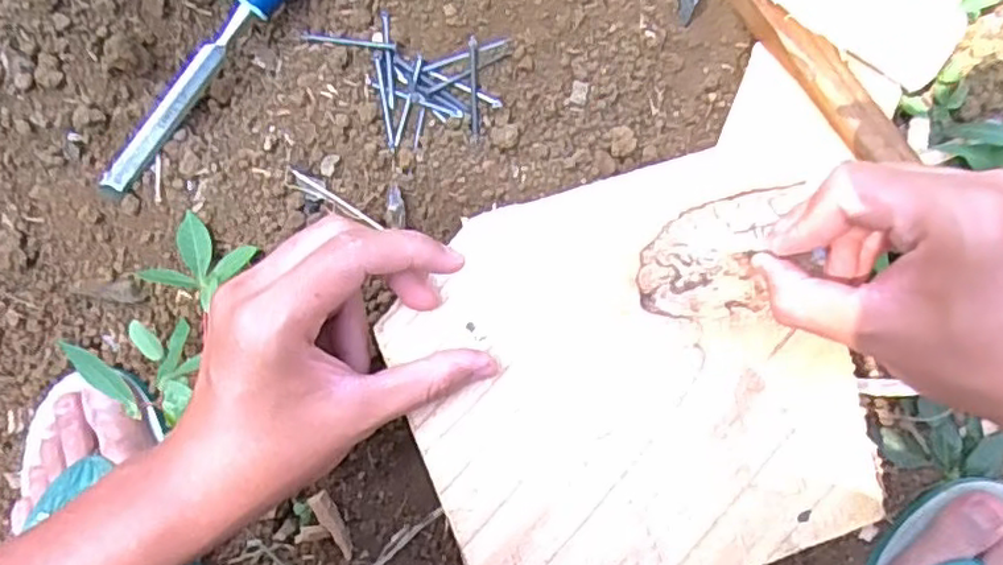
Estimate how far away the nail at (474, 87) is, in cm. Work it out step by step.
Edges: (472, 36), (475, 139)
Real size ≈ 5.4 cm
Apparent size = √((475 − 472)² + (139 − 36)²) = 103 px
Focal length ≈ 760 px
Depth = focal length × real size / apparent size = 760 × 5.4 / 103 = 39.8 cm
